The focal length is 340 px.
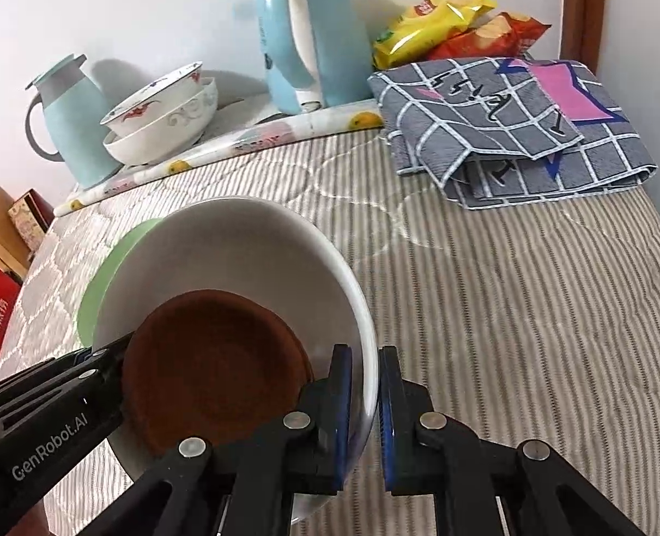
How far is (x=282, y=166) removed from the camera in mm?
359

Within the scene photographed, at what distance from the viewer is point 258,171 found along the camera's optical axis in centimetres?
36.6

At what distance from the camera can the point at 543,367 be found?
0.178m

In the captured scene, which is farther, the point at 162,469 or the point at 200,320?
the point at 200,320

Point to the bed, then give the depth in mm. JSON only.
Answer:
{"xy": [548, 305], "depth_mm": 200}

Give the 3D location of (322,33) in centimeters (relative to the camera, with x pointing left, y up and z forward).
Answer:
(1.6, 26.4, 31.3)

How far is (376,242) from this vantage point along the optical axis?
0.268 meters

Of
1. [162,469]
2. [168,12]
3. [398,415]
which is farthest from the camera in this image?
[168,12]

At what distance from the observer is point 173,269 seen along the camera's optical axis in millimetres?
142

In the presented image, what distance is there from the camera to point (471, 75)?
0.281 m

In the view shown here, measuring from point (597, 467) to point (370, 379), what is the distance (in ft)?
0.584

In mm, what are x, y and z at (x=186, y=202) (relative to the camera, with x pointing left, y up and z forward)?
(173, 77, 370)

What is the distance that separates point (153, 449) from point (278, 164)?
0.320m

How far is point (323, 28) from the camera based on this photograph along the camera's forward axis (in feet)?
1.013

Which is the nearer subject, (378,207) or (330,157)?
(378,207)

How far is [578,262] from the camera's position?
8.26 inches

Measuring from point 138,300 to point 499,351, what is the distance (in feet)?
0.686

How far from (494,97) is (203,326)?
32.4 cm
